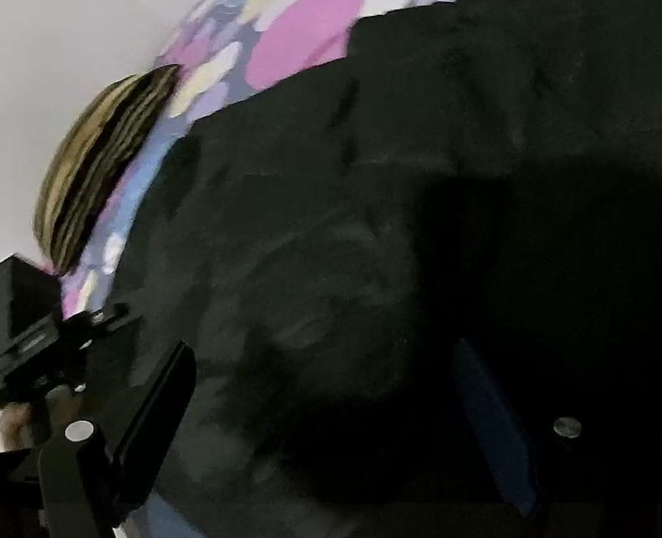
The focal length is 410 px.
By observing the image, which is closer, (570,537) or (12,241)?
(570,537)

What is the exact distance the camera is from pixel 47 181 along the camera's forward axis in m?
0.591

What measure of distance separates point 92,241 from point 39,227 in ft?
0.479

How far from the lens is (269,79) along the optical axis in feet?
1.255

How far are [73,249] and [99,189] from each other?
109mm

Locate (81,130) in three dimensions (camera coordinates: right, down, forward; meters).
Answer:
(-0.438, -0.236, 0.598)

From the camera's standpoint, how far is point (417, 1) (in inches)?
11.38

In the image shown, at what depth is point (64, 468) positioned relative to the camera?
0.062 m

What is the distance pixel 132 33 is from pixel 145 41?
0.046 meters

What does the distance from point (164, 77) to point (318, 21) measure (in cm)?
34.2

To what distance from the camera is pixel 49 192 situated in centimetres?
57.4

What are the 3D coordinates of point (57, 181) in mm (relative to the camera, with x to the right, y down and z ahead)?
(-457, -139, 569)

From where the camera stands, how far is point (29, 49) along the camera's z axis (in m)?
0.698

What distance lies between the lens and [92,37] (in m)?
0.805

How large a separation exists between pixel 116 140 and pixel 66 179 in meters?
0.107

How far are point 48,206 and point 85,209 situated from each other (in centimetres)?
7.6

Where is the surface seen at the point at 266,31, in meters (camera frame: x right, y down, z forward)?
(-0.080, -0.294, 0.448)

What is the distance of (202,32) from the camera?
0.647 meters

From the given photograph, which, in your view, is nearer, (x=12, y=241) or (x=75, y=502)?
(x=75, y=502)

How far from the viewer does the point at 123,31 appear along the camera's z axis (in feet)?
2.847
